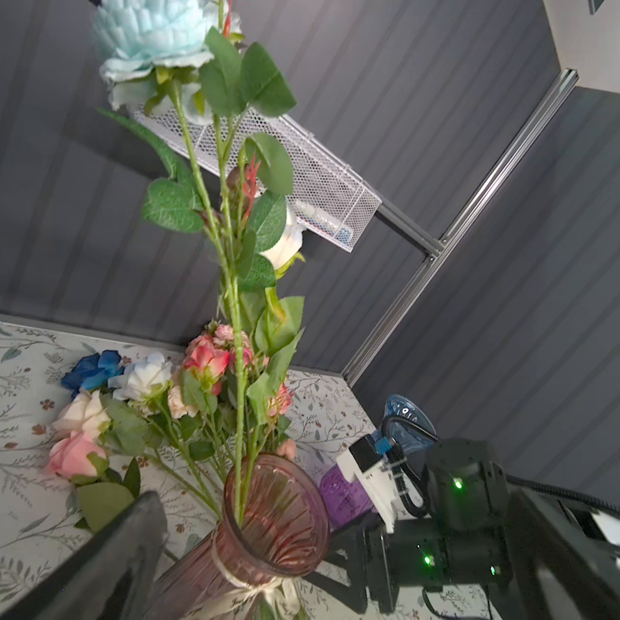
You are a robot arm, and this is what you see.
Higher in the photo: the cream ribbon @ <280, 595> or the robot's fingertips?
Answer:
The robot's fingertips.
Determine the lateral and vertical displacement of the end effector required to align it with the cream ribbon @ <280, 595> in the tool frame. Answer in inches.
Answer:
1.7 in left, then 9.3 in down.
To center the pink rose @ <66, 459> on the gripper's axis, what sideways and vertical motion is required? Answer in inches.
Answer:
11.5 in left, then 8.8 in down.
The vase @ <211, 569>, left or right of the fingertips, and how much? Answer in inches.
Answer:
3.8 in left.
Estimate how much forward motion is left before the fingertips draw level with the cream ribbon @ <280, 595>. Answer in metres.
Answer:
Around 0.096 m.
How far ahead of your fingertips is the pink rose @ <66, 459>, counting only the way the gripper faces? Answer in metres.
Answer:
Around 0.217 m.
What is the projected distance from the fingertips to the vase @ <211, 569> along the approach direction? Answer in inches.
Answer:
Around 3.9 in.
